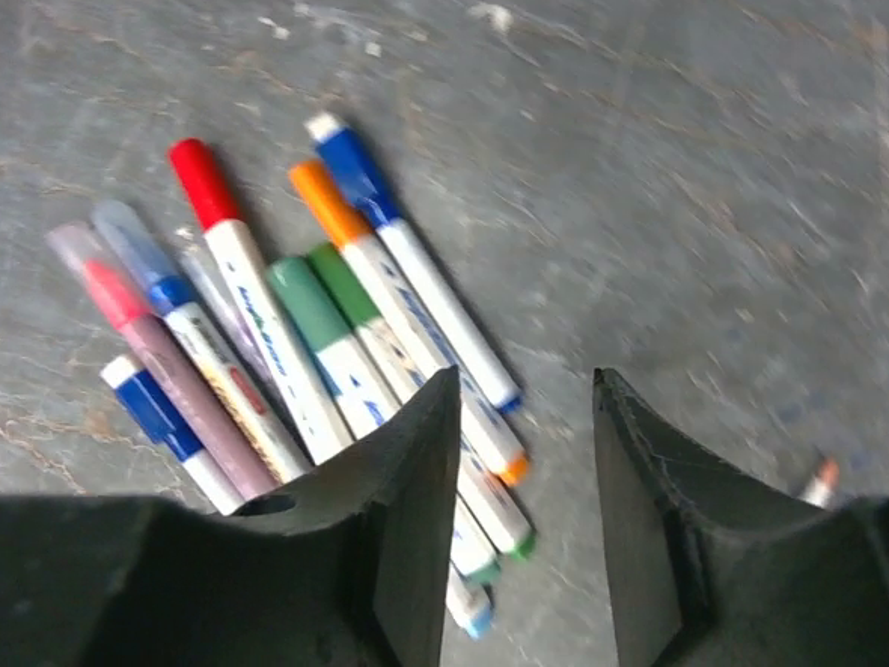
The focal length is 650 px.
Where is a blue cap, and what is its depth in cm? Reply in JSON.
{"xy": [154, 271], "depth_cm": 21.4}
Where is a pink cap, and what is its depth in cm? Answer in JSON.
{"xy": [83, 252], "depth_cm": 21.6}
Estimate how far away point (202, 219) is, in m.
0.21
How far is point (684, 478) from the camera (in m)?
0.09
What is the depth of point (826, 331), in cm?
20.7
